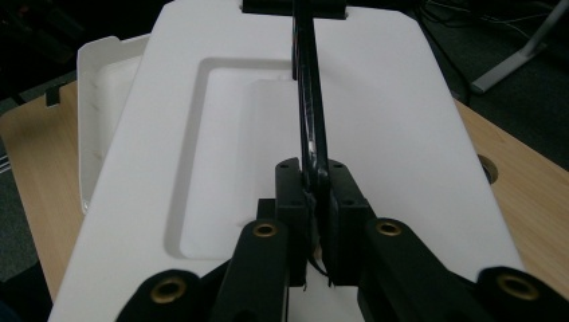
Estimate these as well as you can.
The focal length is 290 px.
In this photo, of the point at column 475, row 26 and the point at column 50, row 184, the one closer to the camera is the point at column 50, row 184.
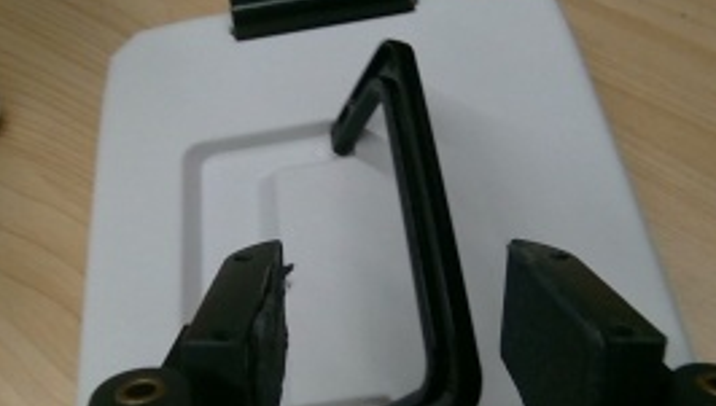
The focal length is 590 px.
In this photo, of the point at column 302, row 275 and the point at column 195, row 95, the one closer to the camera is the point at column 302, row 275.
